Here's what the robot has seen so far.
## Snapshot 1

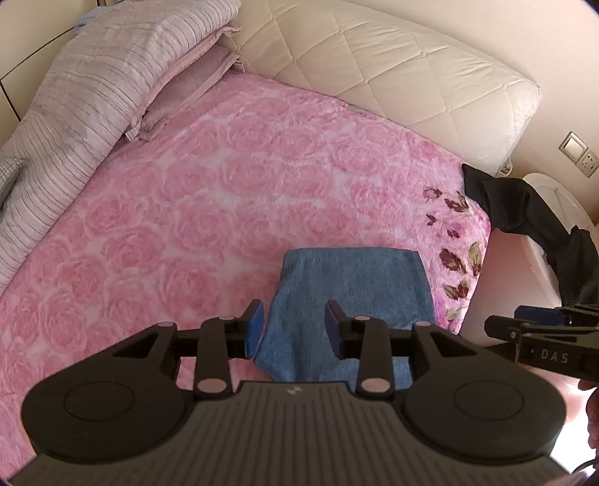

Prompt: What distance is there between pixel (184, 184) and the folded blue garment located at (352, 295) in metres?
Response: 0.433

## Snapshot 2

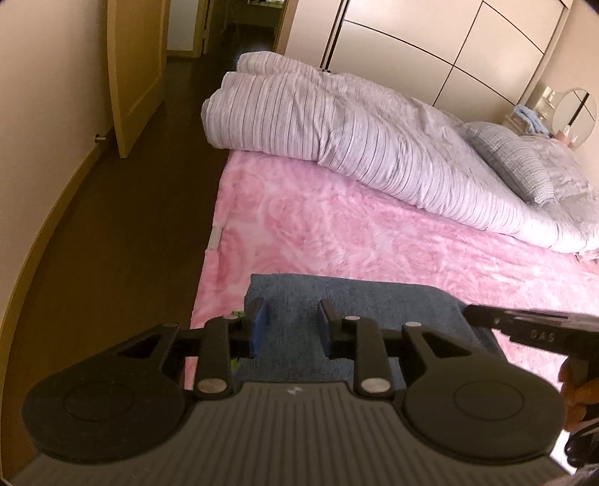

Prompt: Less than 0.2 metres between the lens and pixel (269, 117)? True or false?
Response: false

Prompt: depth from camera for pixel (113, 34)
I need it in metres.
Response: 0.721

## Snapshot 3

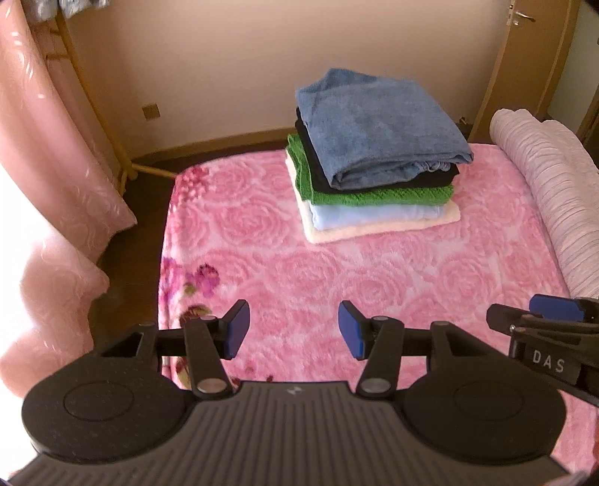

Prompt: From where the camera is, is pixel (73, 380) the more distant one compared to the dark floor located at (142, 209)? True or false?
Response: false

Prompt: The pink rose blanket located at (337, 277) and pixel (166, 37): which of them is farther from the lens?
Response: pixel (166, 37)

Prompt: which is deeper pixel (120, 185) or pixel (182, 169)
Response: pixel (182, 169)

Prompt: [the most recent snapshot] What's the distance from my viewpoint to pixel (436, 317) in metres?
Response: 0.449

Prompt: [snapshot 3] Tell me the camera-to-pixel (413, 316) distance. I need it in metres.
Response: 0.452

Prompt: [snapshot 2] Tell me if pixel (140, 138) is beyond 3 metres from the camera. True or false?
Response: false

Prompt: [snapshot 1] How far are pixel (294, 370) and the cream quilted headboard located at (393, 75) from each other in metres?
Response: 0.686

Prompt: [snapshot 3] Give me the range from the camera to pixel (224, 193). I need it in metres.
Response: 0.580

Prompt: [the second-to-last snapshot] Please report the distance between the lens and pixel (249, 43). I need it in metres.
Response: 2.808

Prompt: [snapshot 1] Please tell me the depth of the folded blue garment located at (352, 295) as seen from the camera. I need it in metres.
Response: 0.398

